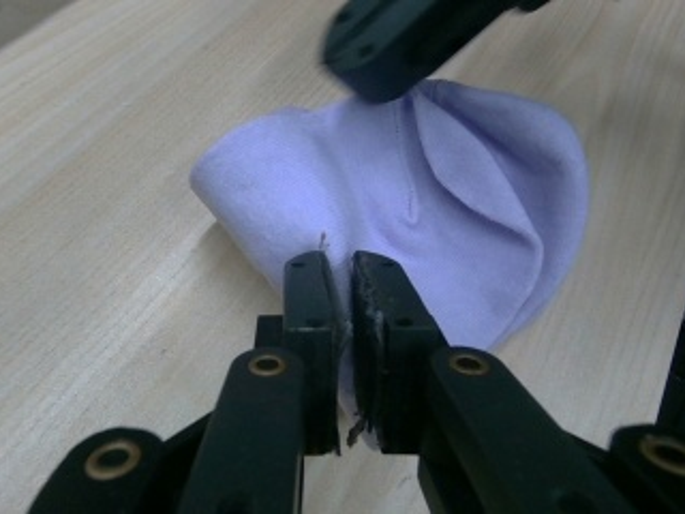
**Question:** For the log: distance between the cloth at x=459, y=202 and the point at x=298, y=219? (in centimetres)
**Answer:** It comes to 4.7 centimetres.

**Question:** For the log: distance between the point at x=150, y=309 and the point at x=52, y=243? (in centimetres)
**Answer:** It comes to 3.4 centimetres.

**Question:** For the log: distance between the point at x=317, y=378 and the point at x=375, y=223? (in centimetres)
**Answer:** It comes to 5.6 centimetres.

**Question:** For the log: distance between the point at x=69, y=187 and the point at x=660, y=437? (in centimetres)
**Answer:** It comes to 14.6 centimetres.

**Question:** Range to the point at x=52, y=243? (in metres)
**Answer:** 0.123 metres or so.

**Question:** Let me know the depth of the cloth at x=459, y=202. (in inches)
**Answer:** Roughly 4.9 inches from the viewpoint.

